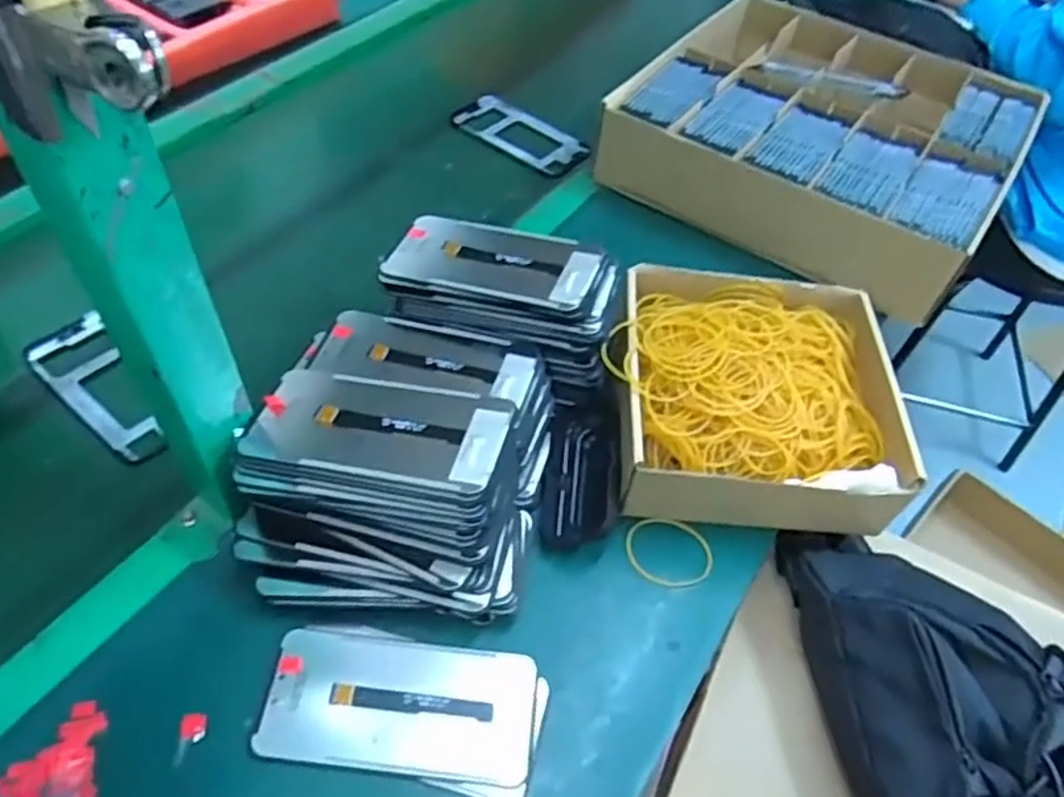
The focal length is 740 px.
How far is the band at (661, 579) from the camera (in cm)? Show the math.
Opposite edges: (625, 552), (712, 553)
Real size ≈ 6.1 cm
Size in pixels = √((712 - 625)² + (553 - 552)²) = 87 px
Depth = focal length · real size / size in pixels = 740 · 6.1 / 87 = 51.9 cm
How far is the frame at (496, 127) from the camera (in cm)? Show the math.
Opposite edges: (464, 106), (575, 165)
Real size ≈ 14.3 cm
Size in pixels = √((575 - 464)² + (165 - 106)²) = 126 px
Depth = focal length · real size / size in pixels = 740 · 14.3 / 126 = 84.0 cm
